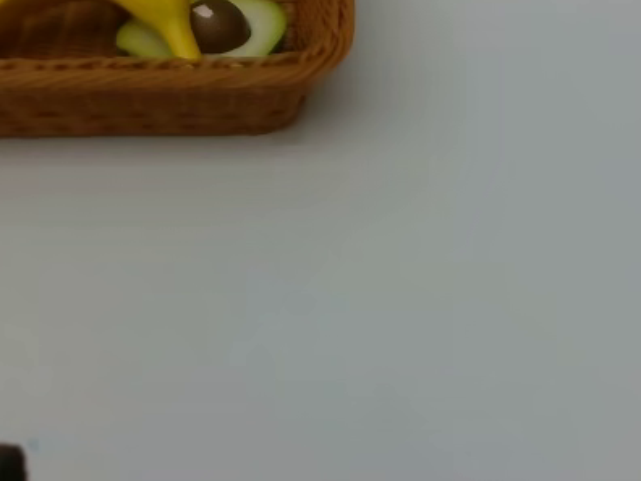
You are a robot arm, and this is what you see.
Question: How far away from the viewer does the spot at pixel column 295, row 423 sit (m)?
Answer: 0.395 meters

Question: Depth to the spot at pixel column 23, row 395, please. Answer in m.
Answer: 0.407 meters

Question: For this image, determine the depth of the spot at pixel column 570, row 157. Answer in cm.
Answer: 49.7 centimeters

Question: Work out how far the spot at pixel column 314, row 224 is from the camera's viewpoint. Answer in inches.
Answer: 18.5 inches

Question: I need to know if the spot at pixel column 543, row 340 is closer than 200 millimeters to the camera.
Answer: nope

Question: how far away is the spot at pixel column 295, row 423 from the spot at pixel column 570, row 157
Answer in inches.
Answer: 8.2 inches

